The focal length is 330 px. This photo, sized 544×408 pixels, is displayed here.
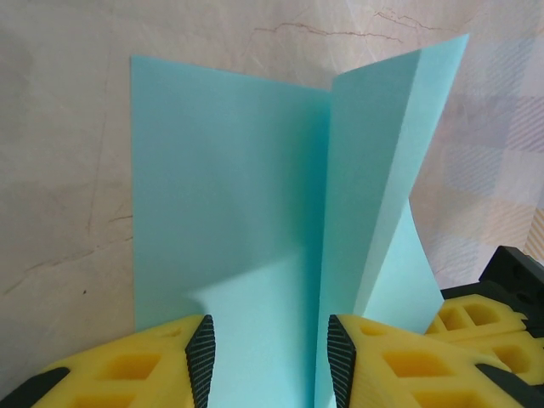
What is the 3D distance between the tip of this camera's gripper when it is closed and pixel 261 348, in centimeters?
2.5

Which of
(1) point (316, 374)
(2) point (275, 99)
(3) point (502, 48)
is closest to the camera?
(2) point (275, 99)

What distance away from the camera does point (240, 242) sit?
0.094 meters

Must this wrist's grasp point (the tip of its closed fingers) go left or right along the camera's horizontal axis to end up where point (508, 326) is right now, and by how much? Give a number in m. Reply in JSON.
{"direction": "right", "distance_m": 0.090}

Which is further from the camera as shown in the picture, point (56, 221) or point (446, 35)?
point (446, 35)

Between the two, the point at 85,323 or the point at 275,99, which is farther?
the point at 275,99

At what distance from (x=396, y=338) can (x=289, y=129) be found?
0.060 metres

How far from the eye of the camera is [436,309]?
134 mm

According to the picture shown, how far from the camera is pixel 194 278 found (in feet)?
0.282

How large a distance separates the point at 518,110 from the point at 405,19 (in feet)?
0.721

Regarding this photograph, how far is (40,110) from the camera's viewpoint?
0.181 feet

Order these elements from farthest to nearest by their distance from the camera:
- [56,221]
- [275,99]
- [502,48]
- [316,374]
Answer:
[502,48], [316,374], [275,99], [56,221]

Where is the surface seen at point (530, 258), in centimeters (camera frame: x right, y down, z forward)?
(12.7, 2.6, 15.9)

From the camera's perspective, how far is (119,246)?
0.231ft

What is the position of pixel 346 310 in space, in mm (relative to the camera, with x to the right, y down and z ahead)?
(26, 34, 108)

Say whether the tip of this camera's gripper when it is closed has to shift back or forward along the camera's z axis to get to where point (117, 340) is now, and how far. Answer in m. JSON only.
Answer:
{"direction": "back", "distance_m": 0.020}

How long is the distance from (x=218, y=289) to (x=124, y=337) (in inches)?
1.05

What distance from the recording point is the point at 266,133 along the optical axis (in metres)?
0.091

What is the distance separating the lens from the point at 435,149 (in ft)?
0.571

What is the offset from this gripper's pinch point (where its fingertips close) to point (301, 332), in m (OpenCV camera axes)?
(0.012, 0.014, 0.036)

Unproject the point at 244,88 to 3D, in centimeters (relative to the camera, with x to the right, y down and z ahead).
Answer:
(-0.6, -2.9, 8.2)

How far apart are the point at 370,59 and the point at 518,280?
0.398ft

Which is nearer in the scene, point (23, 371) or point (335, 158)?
point (23, 371)

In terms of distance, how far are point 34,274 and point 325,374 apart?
0.355 ft

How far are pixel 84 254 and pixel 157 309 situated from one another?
24 mm

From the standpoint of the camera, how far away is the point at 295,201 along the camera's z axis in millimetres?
106

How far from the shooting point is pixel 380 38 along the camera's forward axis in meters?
0.116
